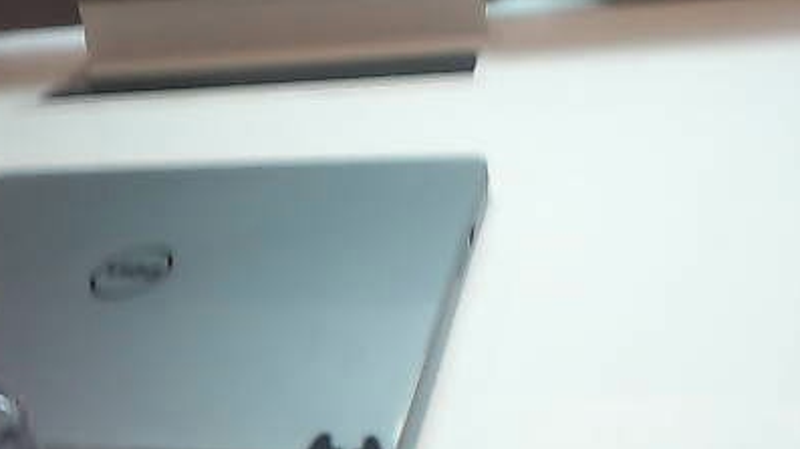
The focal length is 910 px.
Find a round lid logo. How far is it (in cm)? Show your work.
Position in the image: (131, 274)
Endpoints: (86, 285), (176, 261)
Apparent size = √((176 − 86)² + (285 − 261)²) = 93 px
Physical size ≈ 4.4 cm
Distance = focal length × physical size / apparent size = 910 × 4.4 / 93 = 43.1 cm
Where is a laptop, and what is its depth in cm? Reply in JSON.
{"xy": [264, 305], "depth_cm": 41.1}
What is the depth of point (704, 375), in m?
0.36
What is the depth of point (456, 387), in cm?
37.5
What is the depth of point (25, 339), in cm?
41.3
